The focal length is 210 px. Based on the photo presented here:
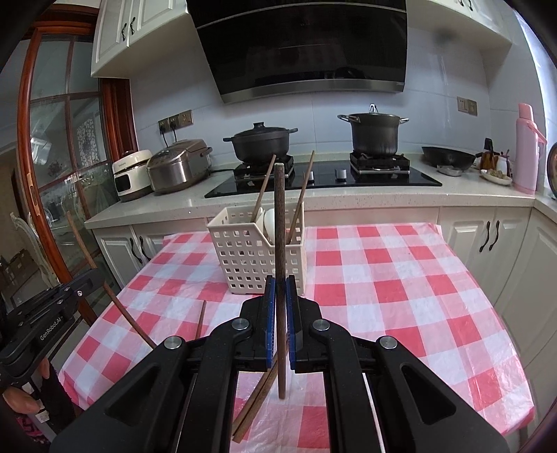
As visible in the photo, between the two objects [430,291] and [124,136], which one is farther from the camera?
[124,136]

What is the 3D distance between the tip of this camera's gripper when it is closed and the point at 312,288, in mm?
273

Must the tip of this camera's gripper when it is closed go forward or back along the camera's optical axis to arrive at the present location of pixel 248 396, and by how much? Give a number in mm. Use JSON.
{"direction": "forward", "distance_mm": 79}

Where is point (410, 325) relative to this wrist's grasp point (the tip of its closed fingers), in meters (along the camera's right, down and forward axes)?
(0.201, 0.110, 0.135)

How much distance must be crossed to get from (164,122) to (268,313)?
4.642 ft

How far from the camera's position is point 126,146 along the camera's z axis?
44.14 inches

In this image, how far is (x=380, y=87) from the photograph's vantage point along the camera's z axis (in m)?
0.777

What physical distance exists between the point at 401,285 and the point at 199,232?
1.981 ft

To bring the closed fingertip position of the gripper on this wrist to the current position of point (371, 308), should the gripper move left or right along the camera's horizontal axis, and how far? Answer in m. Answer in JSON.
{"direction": "right", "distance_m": 0.151}

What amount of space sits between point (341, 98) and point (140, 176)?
1.108 metres

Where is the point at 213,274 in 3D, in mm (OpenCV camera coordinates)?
(-149, 99, 465)

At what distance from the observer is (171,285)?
43.5 centimetres

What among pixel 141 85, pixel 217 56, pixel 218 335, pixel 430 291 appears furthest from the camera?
pixel 141 85

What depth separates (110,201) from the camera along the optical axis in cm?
120.4

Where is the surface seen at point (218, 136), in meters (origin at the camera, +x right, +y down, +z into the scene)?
(-0.347, -0.529, 1.101)

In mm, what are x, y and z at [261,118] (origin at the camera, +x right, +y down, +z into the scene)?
(-95, -588, 1027)

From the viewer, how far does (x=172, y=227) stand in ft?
2.281

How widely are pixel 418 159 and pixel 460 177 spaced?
1.201 ft

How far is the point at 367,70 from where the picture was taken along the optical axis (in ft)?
2.360

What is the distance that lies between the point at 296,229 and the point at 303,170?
51.3cm

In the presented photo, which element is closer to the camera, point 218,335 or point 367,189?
point 218,335

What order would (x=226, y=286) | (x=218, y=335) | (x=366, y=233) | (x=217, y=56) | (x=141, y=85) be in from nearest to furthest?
(x=218, y=335)
(x=226, y=286)
(x=366, y=233)
(x=217, y=56)
(x=141, y=85)

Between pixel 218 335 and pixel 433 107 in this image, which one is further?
pixel 433 107

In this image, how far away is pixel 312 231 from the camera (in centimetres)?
58.6

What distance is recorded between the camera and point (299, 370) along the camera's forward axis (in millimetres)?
64

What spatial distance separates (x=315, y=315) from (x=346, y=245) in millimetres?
438

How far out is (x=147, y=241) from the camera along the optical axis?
2.510 ft
